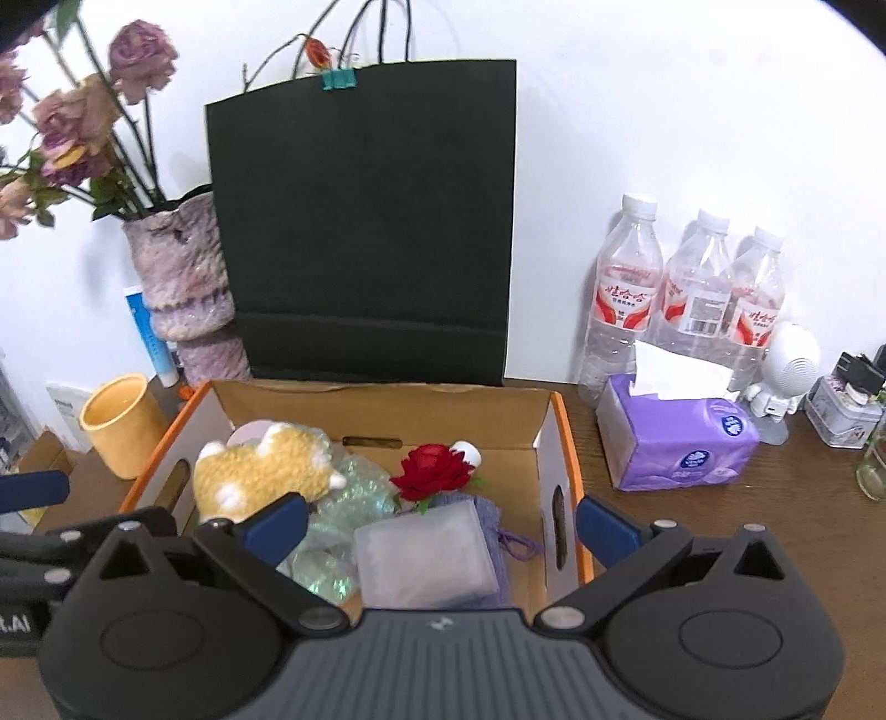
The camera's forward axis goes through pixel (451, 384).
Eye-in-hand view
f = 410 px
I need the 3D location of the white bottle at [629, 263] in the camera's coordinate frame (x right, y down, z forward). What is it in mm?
[167, -122, 328]
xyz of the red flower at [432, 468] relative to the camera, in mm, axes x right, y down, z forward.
[-8, 48, 288]
